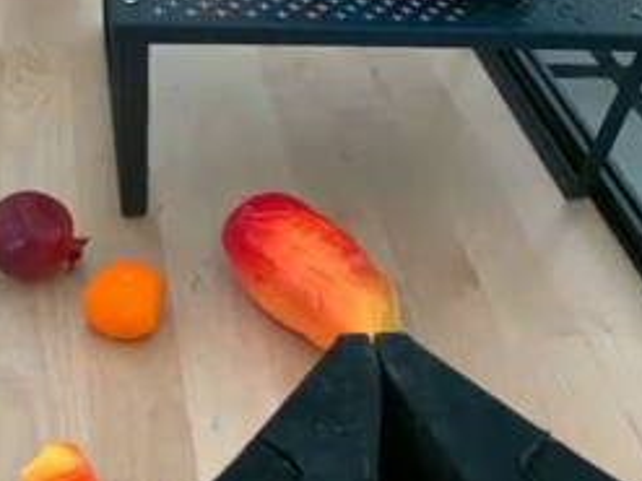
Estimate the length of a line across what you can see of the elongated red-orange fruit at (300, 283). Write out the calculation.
Physical size ≈ 5.8 cm
Opposite edges: (272, 312), (349, 235)
Size in pixels = √((349 − 272)² + (312 − 235)²) = 109 px
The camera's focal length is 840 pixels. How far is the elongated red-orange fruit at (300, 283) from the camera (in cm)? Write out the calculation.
Distance from the camera = focal length × physical size ÷ size in pixels = 840 × 5.8 ÷ 109 = 44.7 cm
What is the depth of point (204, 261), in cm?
49.2
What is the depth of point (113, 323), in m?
0.43
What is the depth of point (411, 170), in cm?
58.1
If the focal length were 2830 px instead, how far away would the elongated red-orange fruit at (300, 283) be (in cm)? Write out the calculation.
Distance from the camera = focal length × physical size ÷ size in pixels = 2830 × 5.8 ÷ 109 = 150.6 cm
